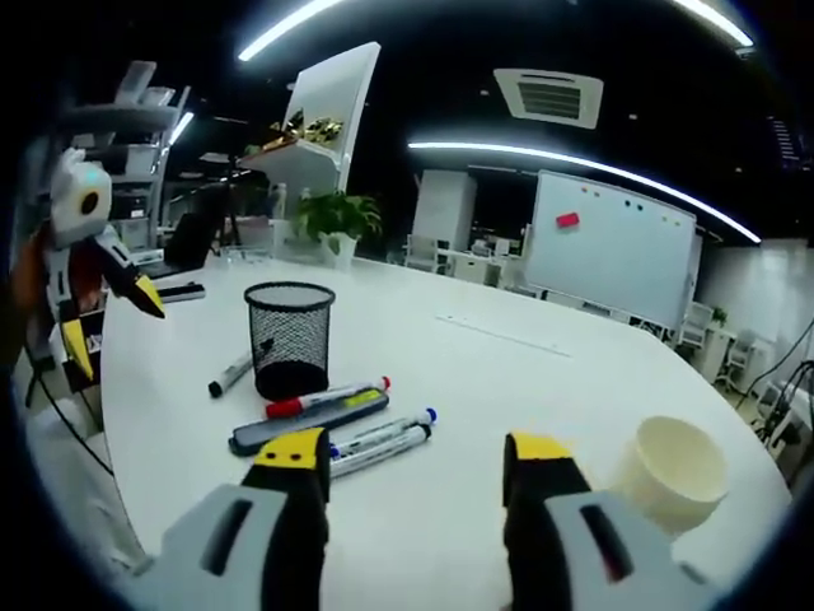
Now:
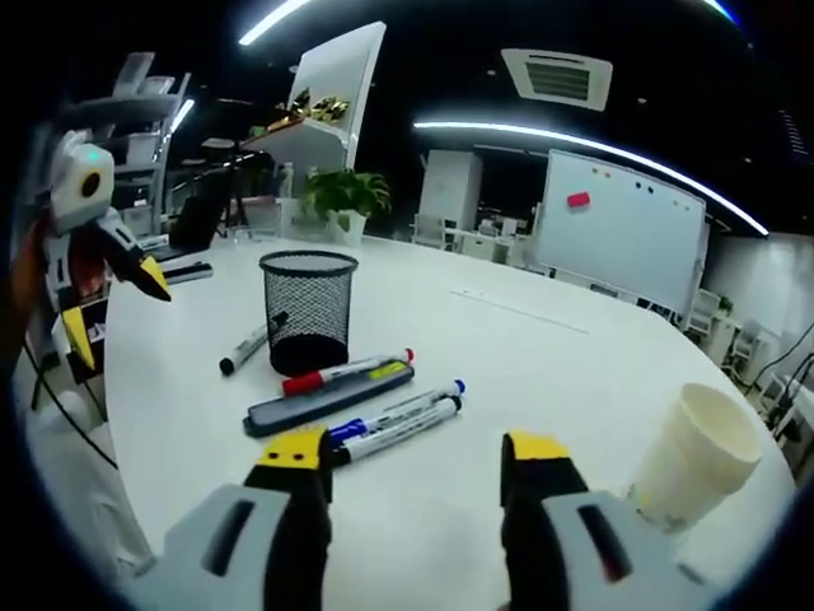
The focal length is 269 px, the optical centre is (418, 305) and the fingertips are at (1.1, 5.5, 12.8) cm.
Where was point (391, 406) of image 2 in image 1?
[363, 432]
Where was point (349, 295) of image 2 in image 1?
[328, 326]
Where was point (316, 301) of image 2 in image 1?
[298, 330]
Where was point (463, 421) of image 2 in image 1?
[433, 447]
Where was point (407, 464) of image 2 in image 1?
[375, 486]
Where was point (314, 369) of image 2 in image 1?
[295, 395]
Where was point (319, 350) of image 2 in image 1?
[301, 377]
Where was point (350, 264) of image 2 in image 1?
[328, 296]
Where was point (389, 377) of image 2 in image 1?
[365, 404]
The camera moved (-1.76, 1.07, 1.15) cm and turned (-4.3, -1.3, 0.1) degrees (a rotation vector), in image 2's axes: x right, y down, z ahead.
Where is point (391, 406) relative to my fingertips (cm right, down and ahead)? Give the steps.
In image 1: (363, 432)
Lens distortion: too large to triangulate
Depth ~ 18.6 cm
Right of the camera ~ -2.0 cm
Down from the camera ~ 7.4 cm
Offset = (right, down, depth) - fingertips = (-2.0, 7.4, 18.6) - (1.1, 5.5, 12.8) = (-3.1, 1.9, 5.8) cm
Between the fingers? no
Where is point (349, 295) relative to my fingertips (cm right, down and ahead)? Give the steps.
In image 1: (328, 326)
Lens distortion: too large to triangulate
Depth ~ 22.9 cm
Right of the camera = (x - centre x) * depth / focal length = (349 - 418) * 22.9 / 269 = -5.9 cm
Down from the camera = (y - centre y) * depth / focal length = (295 - 305) * 22.9 / 269 = -0.9 cm
Offset = (right, down, depth) - fingertips = (-5.9, -0.9, 22.9) - (1.1, 5.5, 12.8) = (-7.0, -6.4, 10.1) cm
Between the fingers? no
